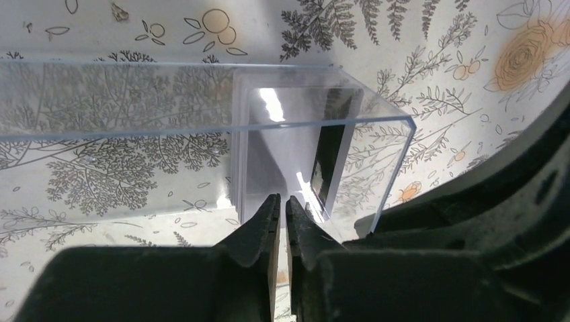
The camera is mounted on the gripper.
Depth to pixel (418, 82), please. Answer in a sentence. The camera is 174mm from pixel (418, 82).
Which of pixel (44, 198) and pixel (33, 100) is at the front, depth-wise? Tell me briefly. Closer: pixel (33, 100)
For this image, determine the depth of pixel (360, 17). Answer in a sentence. It's roughly 141mm from the lens.
Quick one: how much further out is pixel (83, 113) than pixel (486, 225)? Tell me briefly. 58mm behind.
Report the depth value at pixel (439, 157). Tell me briefly. About 223mm from the camera.
Pixel (439, 157) is how far from pixel (418, 82)? Tell me briefly. Approximately 77mm.
how far apart pixel (83, 113) and pixel (33, 100)
Tell me briefly. Straight line: 18mm.
